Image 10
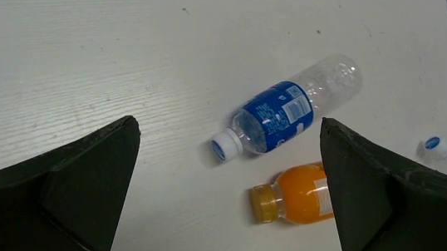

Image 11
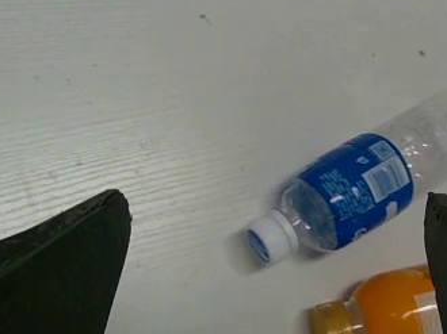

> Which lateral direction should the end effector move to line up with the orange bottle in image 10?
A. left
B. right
B
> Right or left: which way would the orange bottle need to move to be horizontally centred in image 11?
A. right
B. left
B
